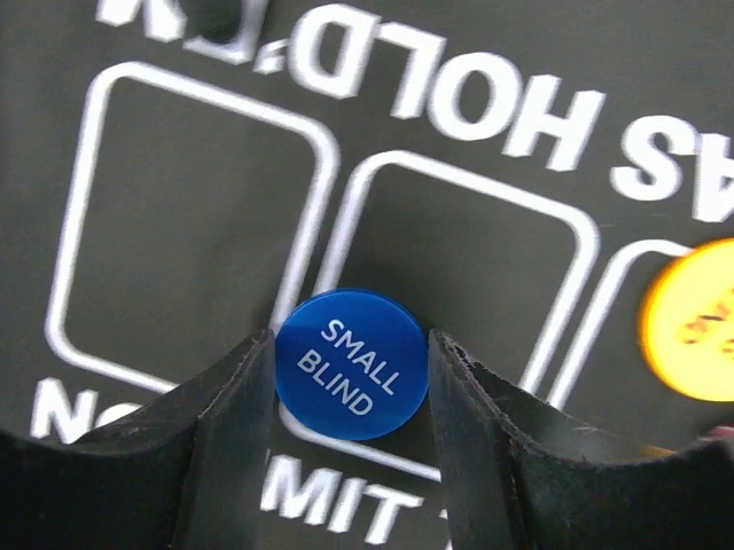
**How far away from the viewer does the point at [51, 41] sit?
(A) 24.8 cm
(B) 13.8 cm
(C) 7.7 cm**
(B) 13.8 cm

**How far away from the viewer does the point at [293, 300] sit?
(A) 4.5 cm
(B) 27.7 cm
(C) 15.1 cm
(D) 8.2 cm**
(C) 15.1 cm

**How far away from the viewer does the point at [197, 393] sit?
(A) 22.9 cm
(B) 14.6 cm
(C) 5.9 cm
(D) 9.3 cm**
(D) 9.3 cm

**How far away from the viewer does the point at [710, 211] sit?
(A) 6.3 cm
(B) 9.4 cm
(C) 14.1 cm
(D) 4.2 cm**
(C) 14.1 cm

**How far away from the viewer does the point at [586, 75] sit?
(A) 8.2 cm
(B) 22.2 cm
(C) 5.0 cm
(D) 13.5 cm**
(D) 13.5 cm

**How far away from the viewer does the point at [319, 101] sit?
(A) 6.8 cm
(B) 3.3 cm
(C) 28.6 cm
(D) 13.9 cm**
(D) 13.9 cm

